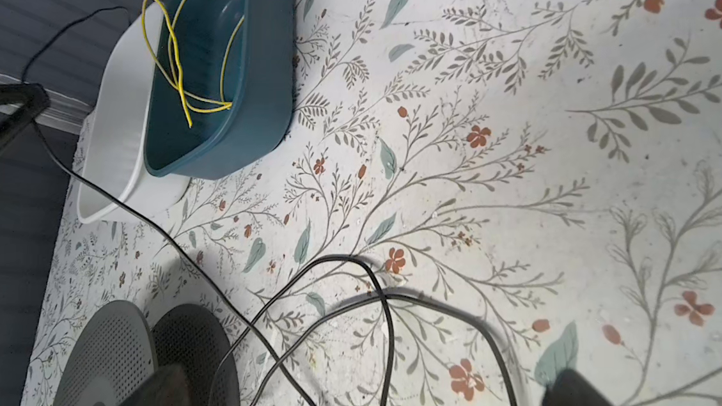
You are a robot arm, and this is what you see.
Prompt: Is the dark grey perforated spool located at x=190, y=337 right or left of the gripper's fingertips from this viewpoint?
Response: left

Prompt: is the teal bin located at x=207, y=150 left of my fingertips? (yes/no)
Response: yes

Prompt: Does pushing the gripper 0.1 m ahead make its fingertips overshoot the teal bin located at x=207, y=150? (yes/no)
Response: no

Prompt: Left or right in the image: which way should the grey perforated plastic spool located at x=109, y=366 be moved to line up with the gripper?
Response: right

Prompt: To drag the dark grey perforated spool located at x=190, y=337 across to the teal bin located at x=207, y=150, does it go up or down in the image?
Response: up

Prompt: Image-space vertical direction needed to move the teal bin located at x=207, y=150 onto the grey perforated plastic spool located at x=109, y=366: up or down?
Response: down

